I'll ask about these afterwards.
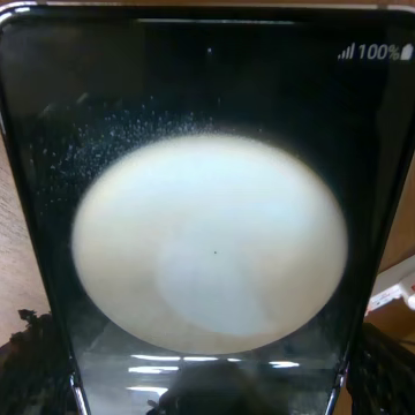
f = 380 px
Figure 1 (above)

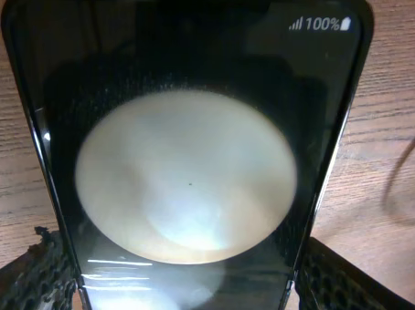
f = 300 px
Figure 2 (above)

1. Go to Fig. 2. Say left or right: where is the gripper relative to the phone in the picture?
Right.
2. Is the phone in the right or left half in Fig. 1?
Right.
